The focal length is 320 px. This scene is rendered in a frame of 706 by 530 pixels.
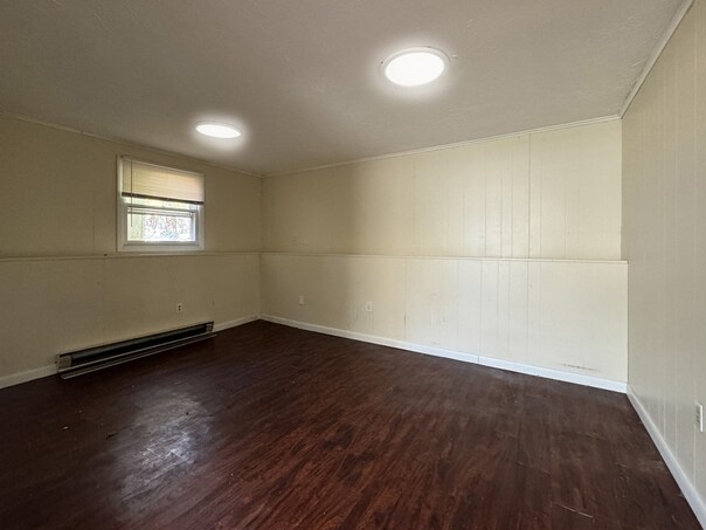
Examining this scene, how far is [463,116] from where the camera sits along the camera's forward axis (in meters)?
2.89

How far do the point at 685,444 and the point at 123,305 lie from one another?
4692 mm

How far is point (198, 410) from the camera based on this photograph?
2417mm

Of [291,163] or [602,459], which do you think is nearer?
[602,459]

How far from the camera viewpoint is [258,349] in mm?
3830

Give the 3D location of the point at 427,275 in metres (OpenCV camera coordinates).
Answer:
(0.85, 0.12, 3.72)

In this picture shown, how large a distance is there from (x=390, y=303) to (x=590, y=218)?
2.19m

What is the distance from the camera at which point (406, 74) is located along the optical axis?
7.05 feet

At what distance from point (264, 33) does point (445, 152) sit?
2486 mm

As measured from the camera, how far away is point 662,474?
1.81 m

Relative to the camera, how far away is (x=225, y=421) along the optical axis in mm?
2263

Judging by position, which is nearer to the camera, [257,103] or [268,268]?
[257,103]

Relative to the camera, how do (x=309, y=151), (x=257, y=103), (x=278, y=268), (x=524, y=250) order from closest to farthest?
1. (x=257, y=103)
2. (x=524, y=250)
3. (x=309, y=151)
4. (x=278, y=268)

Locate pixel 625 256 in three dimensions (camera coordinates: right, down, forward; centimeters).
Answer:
(228, -7, 274)

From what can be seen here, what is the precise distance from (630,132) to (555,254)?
1.12m

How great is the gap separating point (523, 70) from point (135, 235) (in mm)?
4125

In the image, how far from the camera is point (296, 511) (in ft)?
4.99

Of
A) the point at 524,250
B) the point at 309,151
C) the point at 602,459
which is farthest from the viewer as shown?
the point at 309,151

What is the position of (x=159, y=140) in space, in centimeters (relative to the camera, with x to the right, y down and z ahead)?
(-216, -138, 351)

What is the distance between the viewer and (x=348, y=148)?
3.84 metres

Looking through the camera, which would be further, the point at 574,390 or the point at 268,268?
the point at 268,268

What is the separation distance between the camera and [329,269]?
14.9 feet

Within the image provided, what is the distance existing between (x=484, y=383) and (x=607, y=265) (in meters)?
1.47
